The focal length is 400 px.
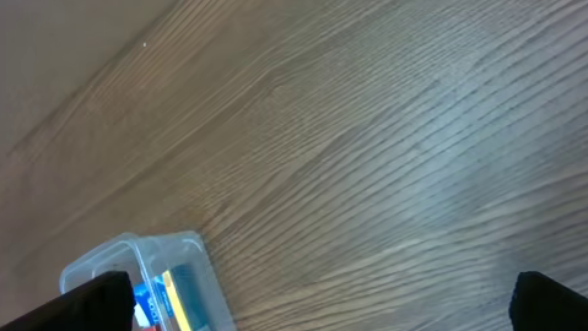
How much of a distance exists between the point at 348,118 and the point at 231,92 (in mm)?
147

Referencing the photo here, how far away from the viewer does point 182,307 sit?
0.447m

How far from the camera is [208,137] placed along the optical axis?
18.84 inches

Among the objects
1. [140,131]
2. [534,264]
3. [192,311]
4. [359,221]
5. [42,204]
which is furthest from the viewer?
[42,204]

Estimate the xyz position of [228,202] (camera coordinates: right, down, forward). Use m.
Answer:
(-0.074, 0.043, 0.467)

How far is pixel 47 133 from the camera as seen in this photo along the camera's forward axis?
2.051 ft

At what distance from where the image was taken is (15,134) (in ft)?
2.116

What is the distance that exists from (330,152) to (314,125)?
0.033m

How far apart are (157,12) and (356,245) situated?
376 millimetres

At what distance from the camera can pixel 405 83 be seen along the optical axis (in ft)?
1.199

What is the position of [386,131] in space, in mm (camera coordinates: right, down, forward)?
(89, -32, 376)

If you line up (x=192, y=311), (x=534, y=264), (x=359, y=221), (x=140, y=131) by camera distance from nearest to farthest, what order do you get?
(x=534, y=264) → (x=359, y=221) → (x=192, y=311) → (x=140, y=131)

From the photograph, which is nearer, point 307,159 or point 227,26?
point 307,159

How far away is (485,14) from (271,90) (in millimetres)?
223

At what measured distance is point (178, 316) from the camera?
17.27 inches

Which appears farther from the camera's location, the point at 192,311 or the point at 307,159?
the point at 192,311

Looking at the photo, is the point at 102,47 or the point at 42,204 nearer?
the point at 102,47

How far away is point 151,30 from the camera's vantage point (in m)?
0.517

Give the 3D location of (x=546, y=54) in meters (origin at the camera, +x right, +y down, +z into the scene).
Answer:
(0.208, -0.091, 0.309)

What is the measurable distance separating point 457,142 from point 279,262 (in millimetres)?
223

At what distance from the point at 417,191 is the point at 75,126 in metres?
0.495

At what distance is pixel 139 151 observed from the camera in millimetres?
533

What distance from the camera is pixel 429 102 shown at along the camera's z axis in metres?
0.356
